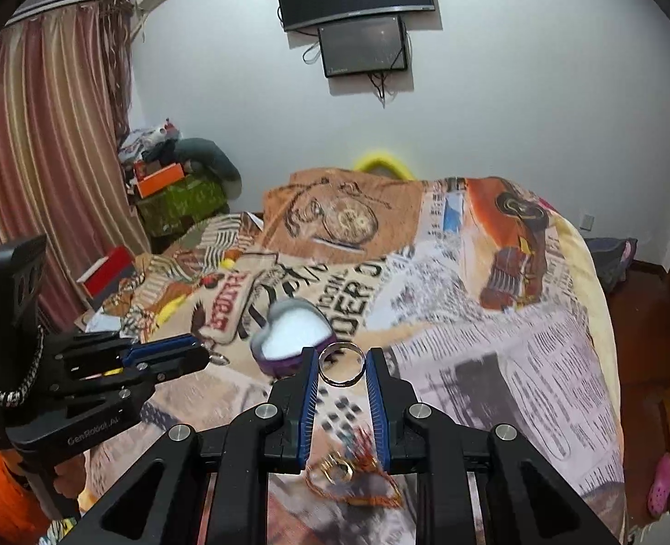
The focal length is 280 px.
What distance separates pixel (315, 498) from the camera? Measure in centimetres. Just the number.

15.5

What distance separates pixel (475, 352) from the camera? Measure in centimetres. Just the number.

26.5

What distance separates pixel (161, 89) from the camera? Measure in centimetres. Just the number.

141.8

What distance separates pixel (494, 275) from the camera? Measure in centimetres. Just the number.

42.1

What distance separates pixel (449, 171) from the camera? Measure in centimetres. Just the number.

129.2

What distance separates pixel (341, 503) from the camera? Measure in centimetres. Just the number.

15.0

